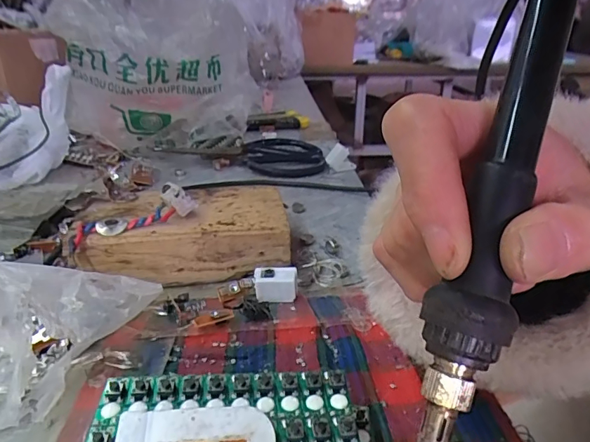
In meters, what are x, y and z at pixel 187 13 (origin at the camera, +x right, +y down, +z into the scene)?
(-0.104, -0.201, 0.444)

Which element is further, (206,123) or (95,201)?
(206,123)

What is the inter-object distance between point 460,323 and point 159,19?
1.421ft

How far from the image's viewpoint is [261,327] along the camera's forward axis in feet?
0.869

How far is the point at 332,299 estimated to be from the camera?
0.290 meters

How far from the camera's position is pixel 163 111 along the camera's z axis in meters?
0.516

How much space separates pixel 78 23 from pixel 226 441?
1.456 ft

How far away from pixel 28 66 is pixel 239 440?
0.659 metres

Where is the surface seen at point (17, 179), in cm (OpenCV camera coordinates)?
(-27.5, -4.1, 45.6)

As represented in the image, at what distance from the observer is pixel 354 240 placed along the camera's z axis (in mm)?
377

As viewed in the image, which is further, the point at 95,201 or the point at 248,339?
the point at 95,201

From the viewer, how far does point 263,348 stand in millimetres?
249

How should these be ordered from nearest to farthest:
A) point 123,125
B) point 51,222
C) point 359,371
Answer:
point 359,371, point 51,222, point 123,125

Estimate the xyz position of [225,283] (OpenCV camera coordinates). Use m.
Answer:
(-0.048, 0.043, 0.315)

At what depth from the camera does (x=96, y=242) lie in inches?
11.32

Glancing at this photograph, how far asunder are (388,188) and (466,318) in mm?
106

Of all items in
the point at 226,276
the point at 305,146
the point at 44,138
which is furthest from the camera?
the point at 305,146

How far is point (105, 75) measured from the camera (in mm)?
464

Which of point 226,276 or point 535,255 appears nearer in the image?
point 535,255

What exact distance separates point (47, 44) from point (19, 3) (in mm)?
62

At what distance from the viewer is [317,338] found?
10.05 inches

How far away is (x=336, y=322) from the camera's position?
269 millimetres

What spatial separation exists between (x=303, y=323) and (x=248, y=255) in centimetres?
6.5
